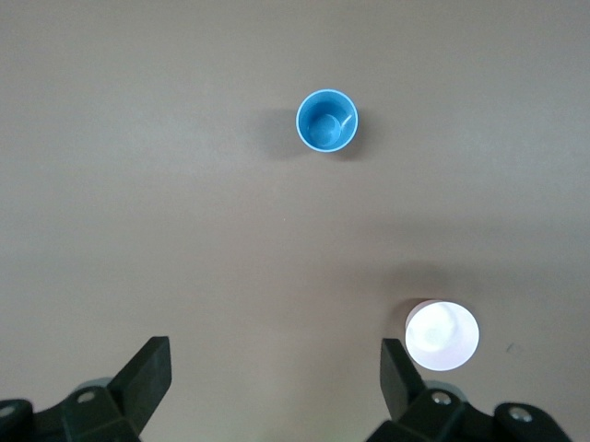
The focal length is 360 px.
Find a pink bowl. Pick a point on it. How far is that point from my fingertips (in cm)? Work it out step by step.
Where the fingertips would meet: pixel (275, 359), depth ~ 16.4 cm
Pink bowl: pixel (442, 336), depth ~ 61.4 cm
Forward = object depth - fingertip depth = 61.4 - 16.4 = 45.0 cm
Right of the fingertips ~ 26.1 cm
Down from the fingertips ~ 13.1 cm
Distance = sqrt(forward**2 + right**2 + down**2) = sqrt(45.0**2 + 26.1**2 + 13.1**2) = 53.6 cm
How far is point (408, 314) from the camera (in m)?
0.616
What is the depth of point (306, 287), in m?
0.618
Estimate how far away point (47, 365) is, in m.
0.658
